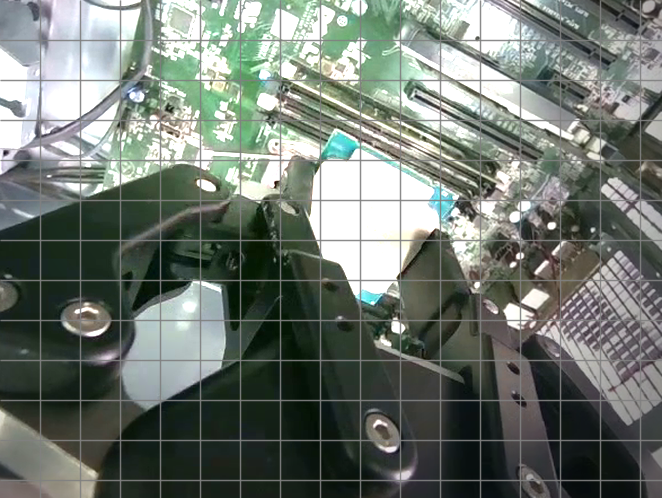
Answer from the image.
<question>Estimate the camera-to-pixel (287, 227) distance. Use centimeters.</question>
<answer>approximately 10.5 centimeters</answer>
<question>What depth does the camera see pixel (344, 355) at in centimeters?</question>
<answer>approximately 7.2 centimeters</answer>
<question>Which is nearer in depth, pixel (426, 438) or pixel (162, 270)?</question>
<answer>pixel (426, 438)</answer>
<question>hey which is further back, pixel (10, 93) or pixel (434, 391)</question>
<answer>pixel (10, 93)</answer>
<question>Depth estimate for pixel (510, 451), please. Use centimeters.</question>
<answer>approximately 7.2 centimeters</answer>
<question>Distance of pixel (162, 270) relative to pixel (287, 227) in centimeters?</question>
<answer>approximately 2.9 centimeters</answer>
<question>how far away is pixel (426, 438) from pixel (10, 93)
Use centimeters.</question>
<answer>approximately 21.2 centimeters</answer>
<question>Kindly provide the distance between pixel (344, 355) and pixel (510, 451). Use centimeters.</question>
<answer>approximately 3.1 centimeters</answer>
